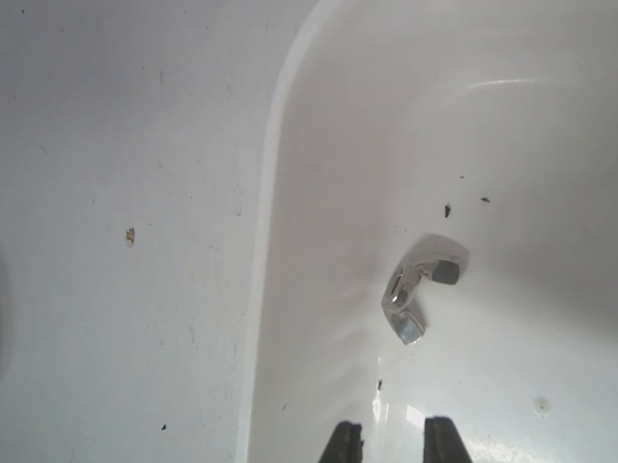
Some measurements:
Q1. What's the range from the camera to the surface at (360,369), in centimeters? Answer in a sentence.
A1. The camera is separated from the surface at (360,369) by 16.1 centimeters.

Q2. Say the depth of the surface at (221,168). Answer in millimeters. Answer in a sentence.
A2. The camera is separated from the surface at (221,168) by 204 millimeters.

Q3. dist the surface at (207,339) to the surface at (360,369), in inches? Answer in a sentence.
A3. The surface at (207,339) and the surface at (360,369) are 3.8 inches apart.

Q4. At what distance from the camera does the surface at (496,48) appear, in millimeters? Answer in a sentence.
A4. Looking through the camera, the surface at (496,48) is about 123 millimeters away.

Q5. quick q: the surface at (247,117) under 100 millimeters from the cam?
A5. no

